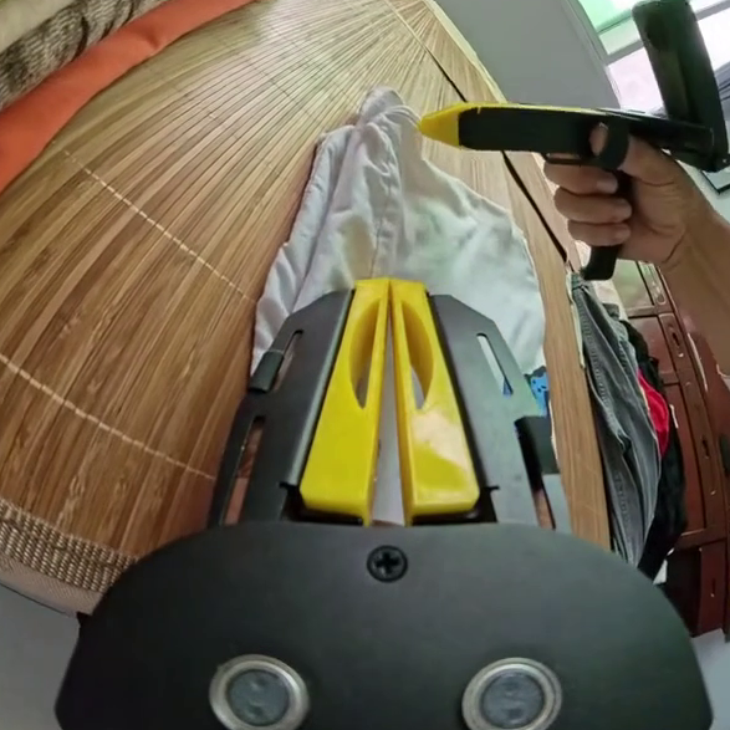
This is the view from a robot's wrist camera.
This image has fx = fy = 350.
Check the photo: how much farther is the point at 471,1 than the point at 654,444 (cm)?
76.3
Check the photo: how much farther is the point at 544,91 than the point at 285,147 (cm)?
176.5
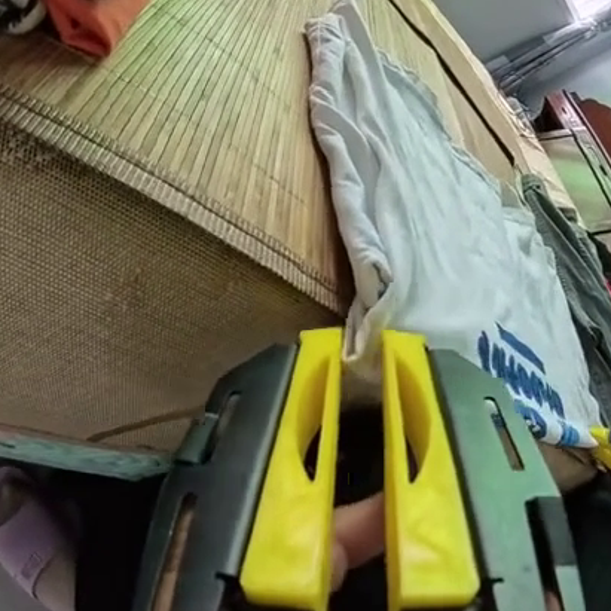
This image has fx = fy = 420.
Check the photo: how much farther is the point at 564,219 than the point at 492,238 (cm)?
44.3
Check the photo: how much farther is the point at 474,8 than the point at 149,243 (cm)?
227.0
